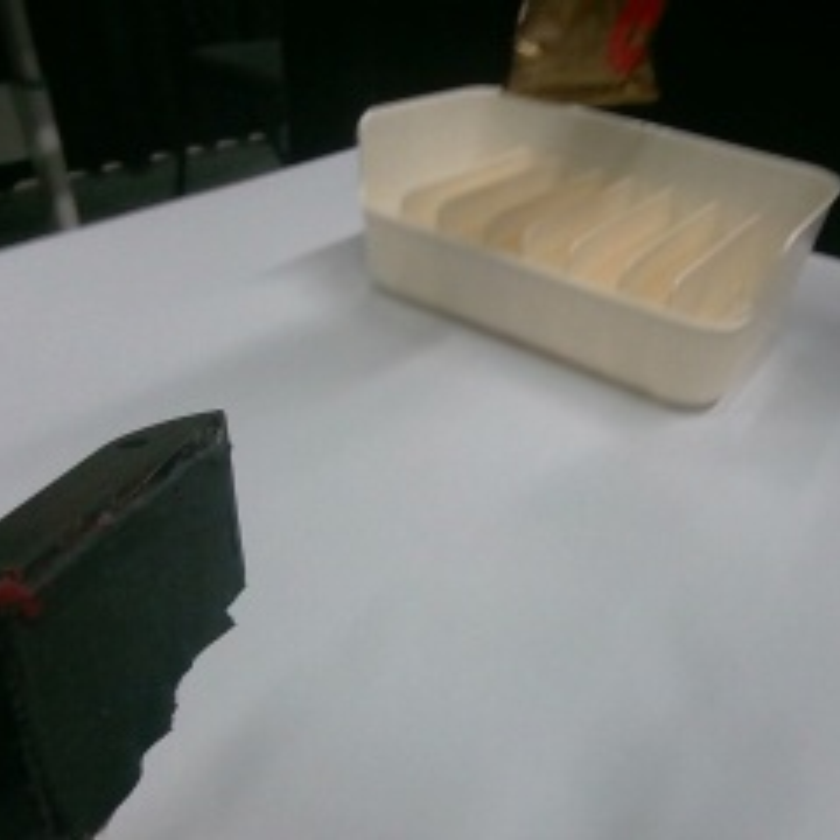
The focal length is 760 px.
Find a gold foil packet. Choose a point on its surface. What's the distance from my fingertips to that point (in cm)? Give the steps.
Where the fingertips would meet: pixel (596, 471), depth ≈ 11.4 cm
Gold foil packet: pixel (579, 47), depth ≈ 32.4 cm
Forward = object depth - fingertip depth = 32.4 - 11.4 = 21.0 cm
Right of the fingertips ≈ 1.0 cm
Down from the fingertips ≈ -16.7 cm
Distance = √(forward² + right² + down²) = √(21.0² + 1.0² + (-16.7)²) = 26.8 cm
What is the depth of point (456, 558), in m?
0.27
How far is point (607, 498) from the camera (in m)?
0.31
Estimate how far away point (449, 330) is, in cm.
40.8
